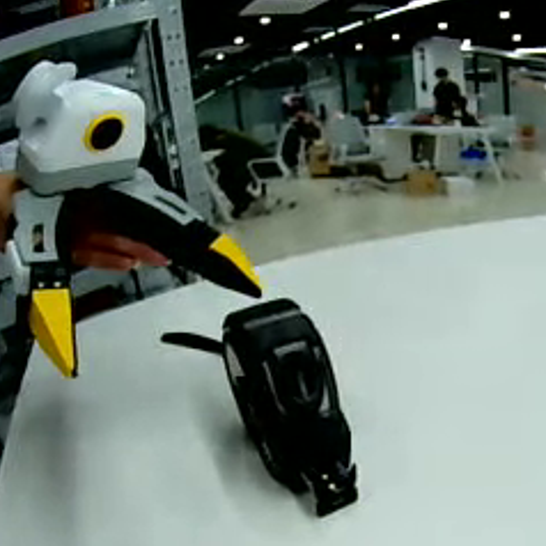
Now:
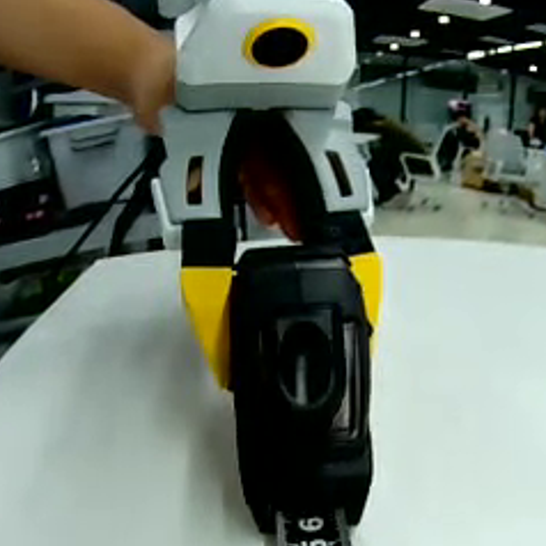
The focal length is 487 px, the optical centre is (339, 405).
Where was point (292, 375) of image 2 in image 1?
[297, 384]
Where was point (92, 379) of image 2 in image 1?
[99, 435]
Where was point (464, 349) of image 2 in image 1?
[375, 335]
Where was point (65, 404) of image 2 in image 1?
[88, 460]
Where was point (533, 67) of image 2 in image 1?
[358, 46]
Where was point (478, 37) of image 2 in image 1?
[301, 30]
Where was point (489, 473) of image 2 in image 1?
[423, 415]
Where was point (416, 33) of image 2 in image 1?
[240, 39]
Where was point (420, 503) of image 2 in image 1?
[386, 445]
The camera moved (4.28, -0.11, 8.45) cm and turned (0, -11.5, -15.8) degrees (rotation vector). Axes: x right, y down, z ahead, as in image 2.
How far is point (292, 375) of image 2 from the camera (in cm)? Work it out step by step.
In image 1: (297, 384)
Lens distortion: small
With the camera's turn undone = (297, 384) rotated by (0, 11.5, 15.8) degrees = (401, 387)
Shift in x = 401 - 292 = 109 px
Pixels from centre = 401 - 339 = 62 px
Depth = (focal length * move right - pixels from centre * move ahead) / shift = (487 * 4.28 - 62 * 8.45) / 109 = (2084.36 - 523.9) / 109 = 1560.46 / 109 = 14.3 cm
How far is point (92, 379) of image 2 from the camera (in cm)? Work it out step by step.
In image 1: (99, 435)
Lens distortion: too large to triangulate
Depth by eye: about 27.0 cm
